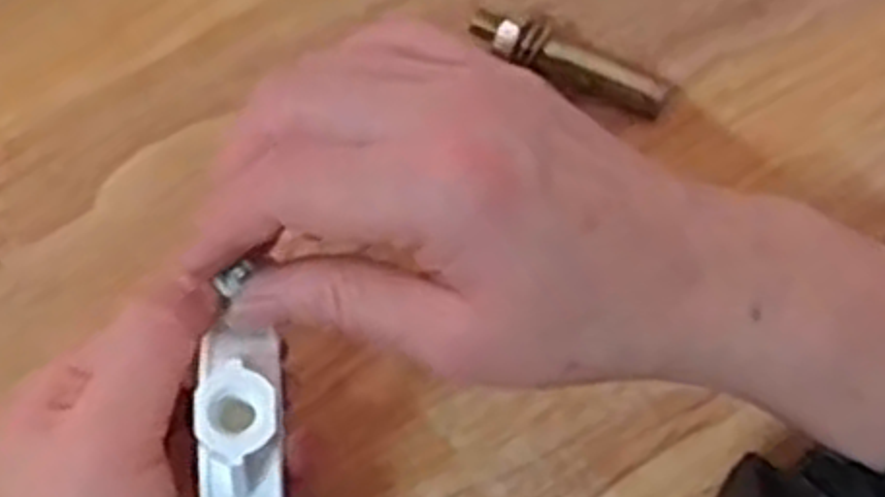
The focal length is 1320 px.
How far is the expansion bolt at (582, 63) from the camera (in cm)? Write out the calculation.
Edges: (475, 13), (662, 110)
True span ~ 6.7 cm
Apparent span = sqrt((662 - 475)**2 + (110 - 13)**2) = 211 px
Depth = focal length * true span / apparent span = 1320 * 6.7 / 211 = 41.9 cm
